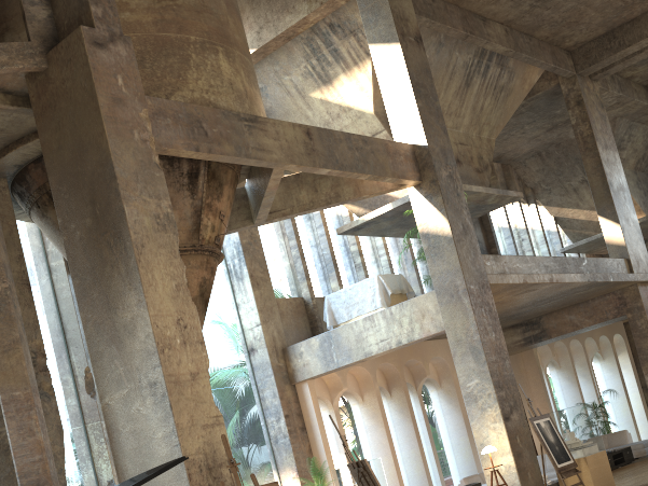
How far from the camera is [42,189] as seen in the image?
12.8 metres

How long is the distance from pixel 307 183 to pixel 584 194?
14357 millimetres

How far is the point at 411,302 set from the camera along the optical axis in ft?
53.1

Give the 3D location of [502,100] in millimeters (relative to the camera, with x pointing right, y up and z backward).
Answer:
(3961, 3111, -21271)

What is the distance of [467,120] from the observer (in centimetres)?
2056

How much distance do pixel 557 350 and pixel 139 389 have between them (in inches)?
741

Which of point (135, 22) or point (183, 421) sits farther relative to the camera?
point (135, 22)

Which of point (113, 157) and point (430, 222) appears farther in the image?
point (430, 222)

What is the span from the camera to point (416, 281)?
2216 centimetres

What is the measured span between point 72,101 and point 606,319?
47.4ft

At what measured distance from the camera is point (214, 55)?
512 inches

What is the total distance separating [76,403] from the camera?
40740mm

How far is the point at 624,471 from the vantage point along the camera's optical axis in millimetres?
18903

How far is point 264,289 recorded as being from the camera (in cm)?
1841

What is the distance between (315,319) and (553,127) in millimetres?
9898

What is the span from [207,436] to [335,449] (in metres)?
46.1

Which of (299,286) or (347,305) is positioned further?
(299,286)

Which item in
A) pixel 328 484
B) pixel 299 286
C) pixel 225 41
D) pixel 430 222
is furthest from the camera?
pixel 299 286

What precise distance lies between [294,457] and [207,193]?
6349 mm

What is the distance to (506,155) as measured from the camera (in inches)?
1050

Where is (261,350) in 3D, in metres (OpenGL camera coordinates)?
(-1.19, -2.05, -17.99)

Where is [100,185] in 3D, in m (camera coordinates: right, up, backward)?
(-2.25, 0.56, -9.90)

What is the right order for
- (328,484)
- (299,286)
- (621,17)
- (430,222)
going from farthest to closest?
(621,17) > (299,286) > (328,484) > (430,222)
